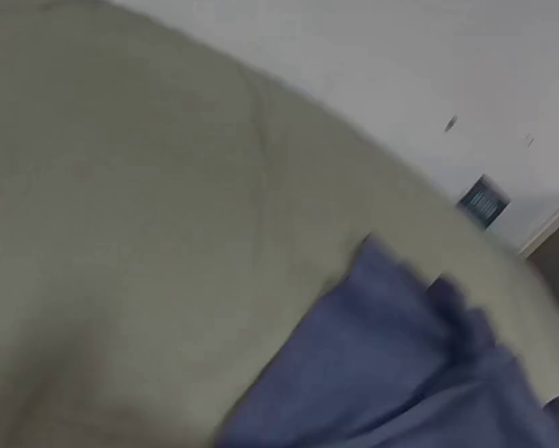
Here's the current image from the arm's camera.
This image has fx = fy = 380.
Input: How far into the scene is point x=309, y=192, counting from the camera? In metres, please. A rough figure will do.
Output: about 0.43 m
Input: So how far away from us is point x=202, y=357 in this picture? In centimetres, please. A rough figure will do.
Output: about 21 cm
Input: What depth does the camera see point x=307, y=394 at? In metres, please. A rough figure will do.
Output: about 0.23 m
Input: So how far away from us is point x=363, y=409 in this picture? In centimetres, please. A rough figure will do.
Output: about 25 cm
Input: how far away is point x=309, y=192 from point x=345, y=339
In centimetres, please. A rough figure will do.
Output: about 19 cm
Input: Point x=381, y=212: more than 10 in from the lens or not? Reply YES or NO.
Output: YES
